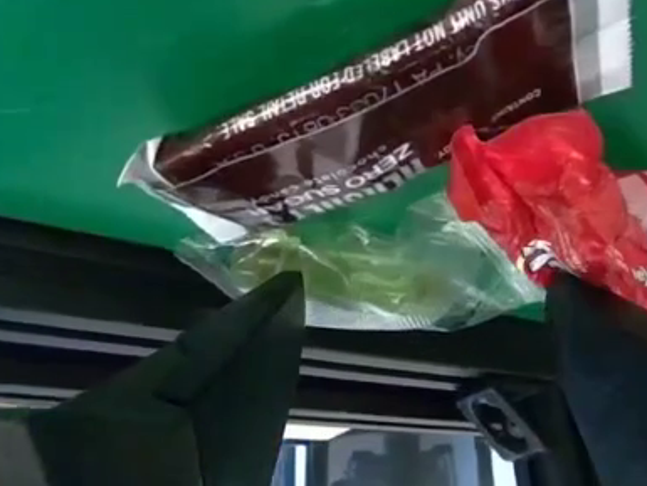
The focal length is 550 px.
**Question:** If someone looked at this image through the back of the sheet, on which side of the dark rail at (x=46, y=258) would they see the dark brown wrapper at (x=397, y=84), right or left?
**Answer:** left

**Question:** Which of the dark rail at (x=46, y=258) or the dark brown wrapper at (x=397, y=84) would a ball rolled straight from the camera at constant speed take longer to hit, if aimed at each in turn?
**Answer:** the dark rail

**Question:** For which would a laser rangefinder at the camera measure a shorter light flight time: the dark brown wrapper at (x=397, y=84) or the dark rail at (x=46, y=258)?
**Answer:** the dark brown wrapper

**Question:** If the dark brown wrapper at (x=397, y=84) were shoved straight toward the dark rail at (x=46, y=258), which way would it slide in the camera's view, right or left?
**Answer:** left

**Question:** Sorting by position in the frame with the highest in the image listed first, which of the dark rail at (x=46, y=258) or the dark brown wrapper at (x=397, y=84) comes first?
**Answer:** the dark brown wrapper

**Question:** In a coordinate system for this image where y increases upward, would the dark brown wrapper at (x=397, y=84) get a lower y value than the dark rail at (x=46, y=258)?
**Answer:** no

